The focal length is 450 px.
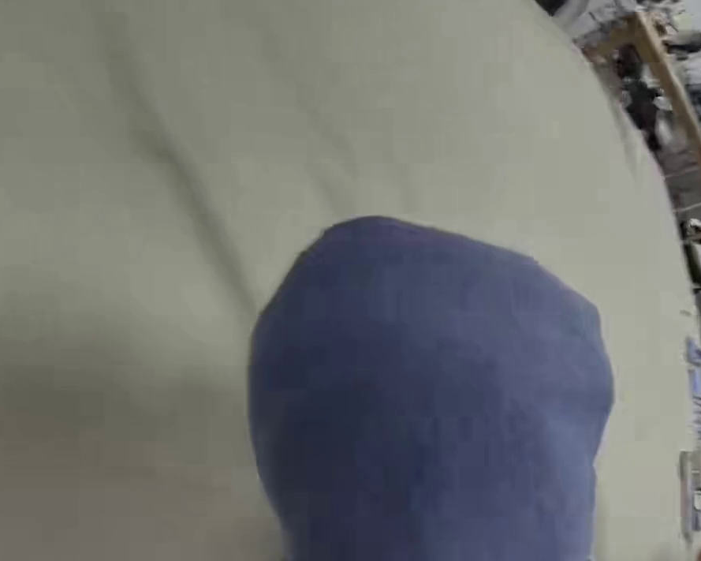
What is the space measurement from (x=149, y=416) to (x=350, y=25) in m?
0.333

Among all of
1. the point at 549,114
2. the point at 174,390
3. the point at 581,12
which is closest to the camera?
the point at 174,390

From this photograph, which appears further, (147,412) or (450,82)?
(450,82)

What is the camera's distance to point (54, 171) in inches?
7.18

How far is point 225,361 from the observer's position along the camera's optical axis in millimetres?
214

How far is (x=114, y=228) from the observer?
0.196m

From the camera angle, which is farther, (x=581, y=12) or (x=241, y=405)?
(x=581, y=12)

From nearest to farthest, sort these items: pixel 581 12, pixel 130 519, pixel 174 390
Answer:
1. pixel 130 519
2. pixel 174 390
3. pixel 581 12

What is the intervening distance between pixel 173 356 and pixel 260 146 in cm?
13.1

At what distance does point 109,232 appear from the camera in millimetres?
194

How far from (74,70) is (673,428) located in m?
0.919

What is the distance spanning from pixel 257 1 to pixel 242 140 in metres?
0.126

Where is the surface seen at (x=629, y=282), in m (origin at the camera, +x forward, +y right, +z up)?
(0.633, 0.450, 0.002)

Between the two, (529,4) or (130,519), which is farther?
(529,4)

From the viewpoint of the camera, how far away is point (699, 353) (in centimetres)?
90.0

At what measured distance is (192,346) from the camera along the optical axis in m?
0.206

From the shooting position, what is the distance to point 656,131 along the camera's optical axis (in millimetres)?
3600

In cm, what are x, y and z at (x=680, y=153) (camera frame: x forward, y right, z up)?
(390.8, 354.7, 150.3)

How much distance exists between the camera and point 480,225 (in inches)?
15.22

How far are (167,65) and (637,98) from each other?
476.8cm

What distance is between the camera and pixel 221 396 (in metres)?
0.208

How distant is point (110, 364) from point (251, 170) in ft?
0.427

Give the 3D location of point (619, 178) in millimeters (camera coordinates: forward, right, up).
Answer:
(764, 520, 213)
